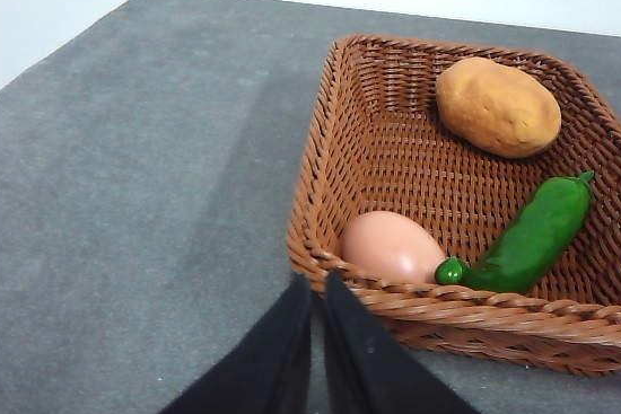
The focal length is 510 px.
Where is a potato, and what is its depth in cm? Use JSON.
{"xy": [497, 107], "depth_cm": 35.1}
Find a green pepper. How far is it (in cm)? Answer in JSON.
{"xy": [526, 238], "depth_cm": 26.7}
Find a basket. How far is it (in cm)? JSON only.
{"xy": [400, 97], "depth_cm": 43.4}
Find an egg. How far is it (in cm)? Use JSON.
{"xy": [392, 245], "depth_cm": 24.1}
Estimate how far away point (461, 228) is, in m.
0.312
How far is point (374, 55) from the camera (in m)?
0.424
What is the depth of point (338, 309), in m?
0.101
